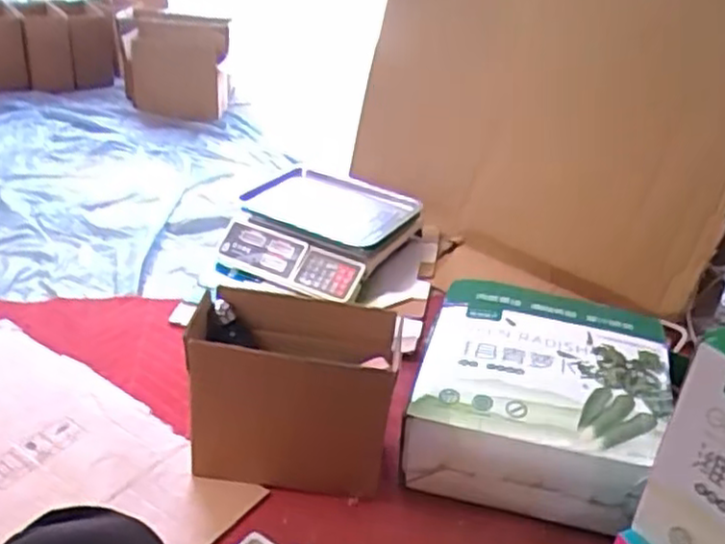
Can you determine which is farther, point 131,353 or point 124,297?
point 124,297

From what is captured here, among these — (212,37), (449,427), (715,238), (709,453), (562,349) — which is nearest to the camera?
(709,453)

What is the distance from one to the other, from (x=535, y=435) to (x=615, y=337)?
0.889 feet

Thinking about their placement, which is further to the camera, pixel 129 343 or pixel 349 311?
pixel 129 343

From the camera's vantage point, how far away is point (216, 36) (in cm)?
236.8

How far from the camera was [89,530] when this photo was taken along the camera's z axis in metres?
0.466

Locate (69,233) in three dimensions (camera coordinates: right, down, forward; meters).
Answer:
(-0.684, -0.091, 1.682)

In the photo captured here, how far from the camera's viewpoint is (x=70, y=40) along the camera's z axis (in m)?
2.517

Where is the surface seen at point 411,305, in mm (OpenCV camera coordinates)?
(95, 65, 1407)

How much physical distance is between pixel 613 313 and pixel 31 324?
1039 mm

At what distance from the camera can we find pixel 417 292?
5.080 feet

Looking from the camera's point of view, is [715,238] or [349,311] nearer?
[349,311]

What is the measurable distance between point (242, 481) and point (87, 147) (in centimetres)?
144.4

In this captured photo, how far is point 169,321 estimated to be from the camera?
4.453ft

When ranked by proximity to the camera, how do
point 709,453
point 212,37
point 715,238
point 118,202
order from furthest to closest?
point 212,37 > point 118,202 > point 715,238 > point 709,453

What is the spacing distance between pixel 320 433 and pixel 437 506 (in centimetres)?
20.7

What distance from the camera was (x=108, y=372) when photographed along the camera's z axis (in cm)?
124.4

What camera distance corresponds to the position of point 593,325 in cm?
115.5

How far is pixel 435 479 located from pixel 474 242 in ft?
2.366

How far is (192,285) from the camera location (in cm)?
154.9

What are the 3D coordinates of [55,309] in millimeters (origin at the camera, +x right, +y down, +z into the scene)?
(-597, 72, 1400)

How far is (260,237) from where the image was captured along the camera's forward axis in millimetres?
1550

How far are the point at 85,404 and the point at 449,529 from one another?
606 millimetres
